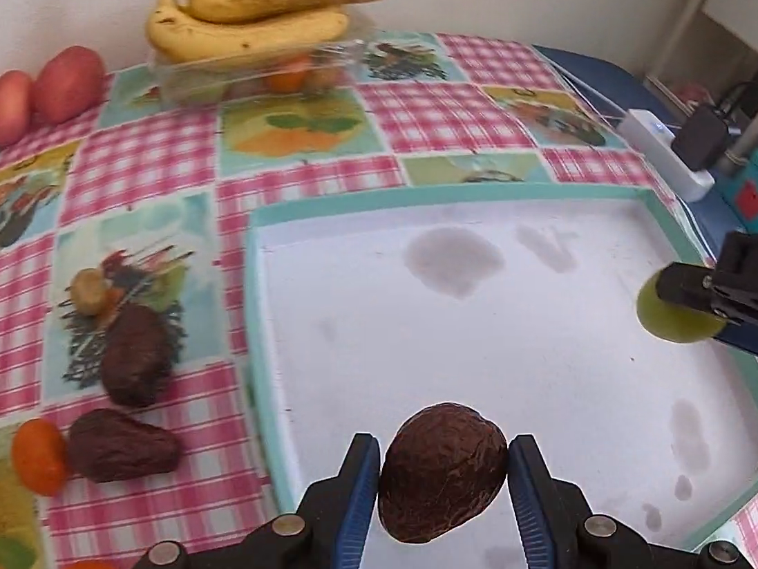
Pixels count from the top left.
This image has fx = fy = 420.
Q: Grasp planning: width of the dark wrinkled avocado at pixel [444, 472]?
A. 67mm
B. 32mm
A: B.
Q: What's farther from the viewpoint: the green pear-like fruit at pixel [671, 322] or the white tray?
A. the green pear-like fruit
B. the white tray
A: B.
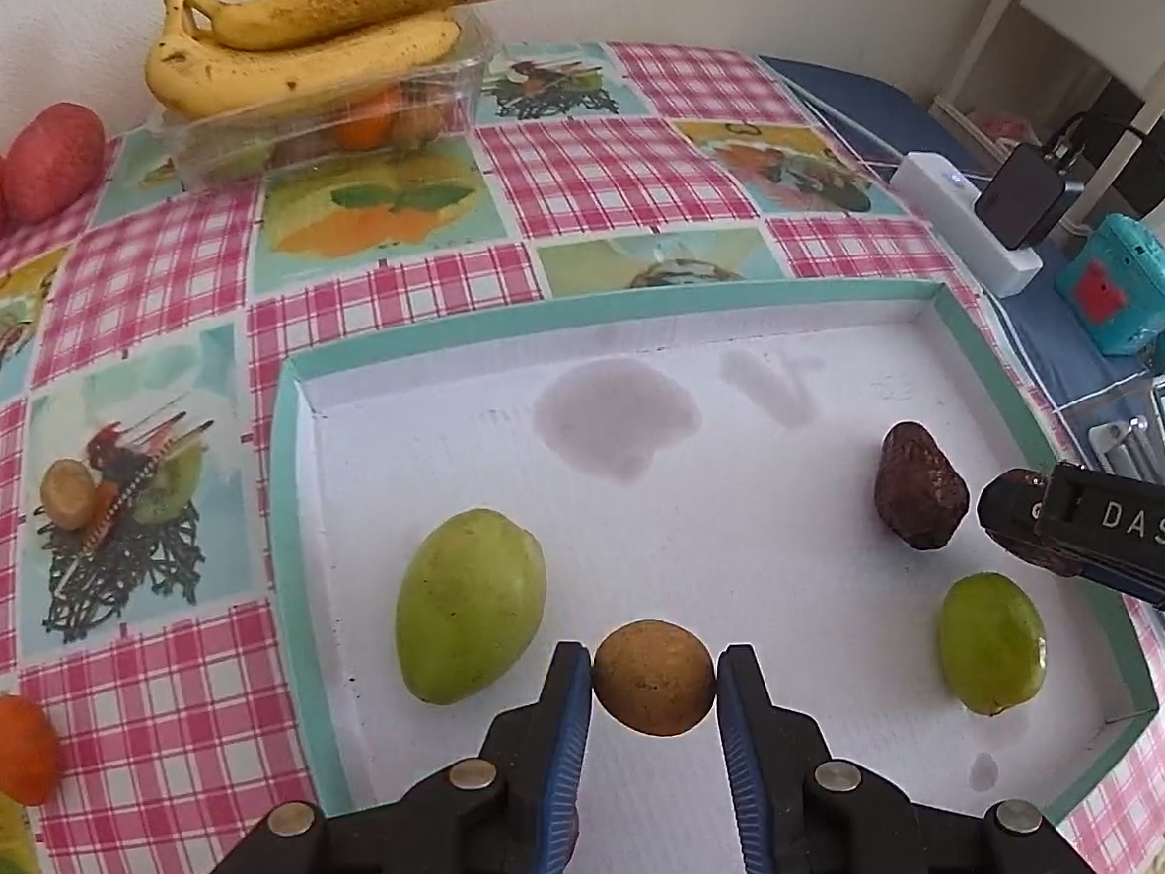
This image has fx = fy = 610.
Q: Grasp planning: width of the green mango at pixel [469, 605]?
A. 96mm
B. 23mm
C. 37mm
D. 60mm
A: C.
Q: What's farther from the viewpoint: the green mango at pixel [469, 605] or the small round brown fruit at pixel [655, 680]?
A. the green mango
B. the small round brown fruit
A: A.
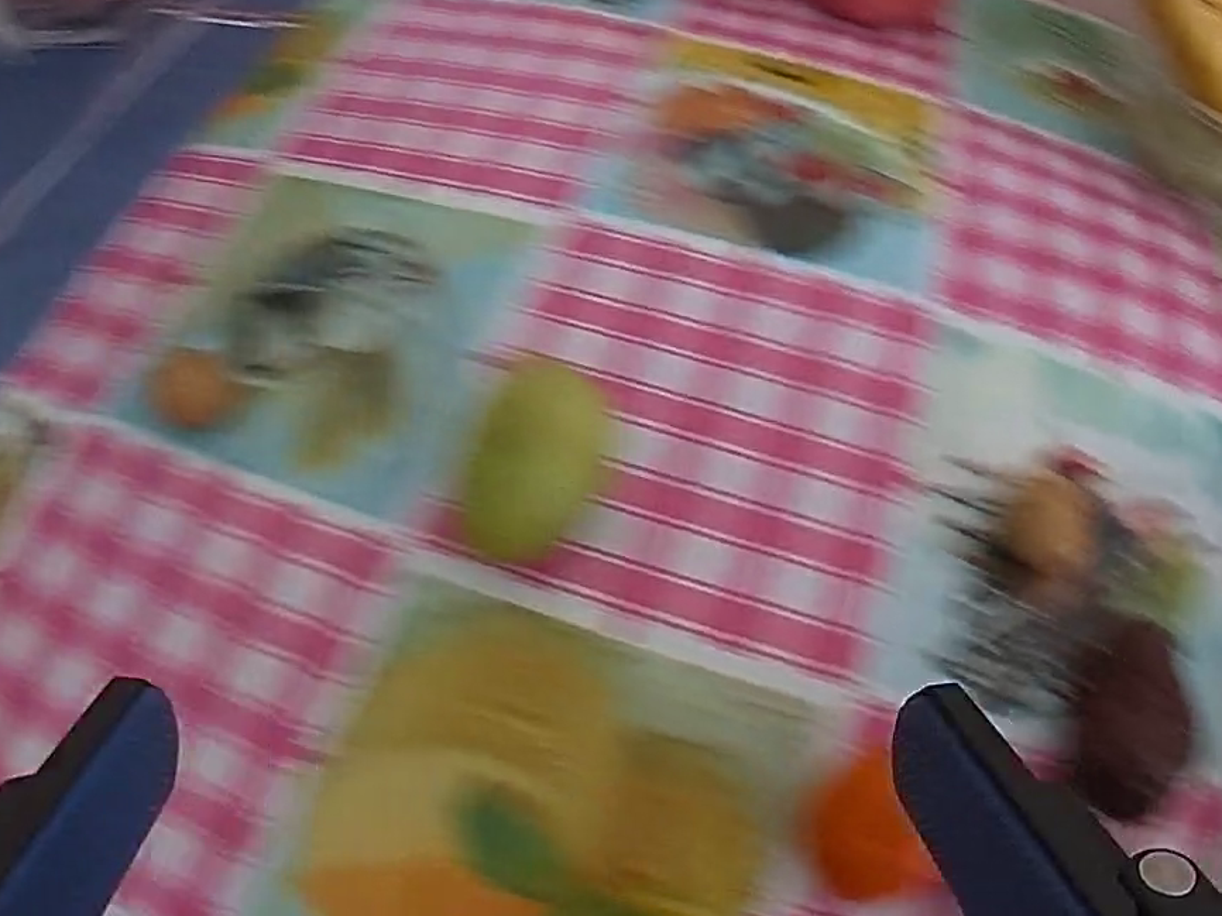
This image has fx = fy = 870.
Q: Grasp planning: width of the green pear-like fruit at pixel [539, 452]?
A. 32mm
B. 15mm
A: A.
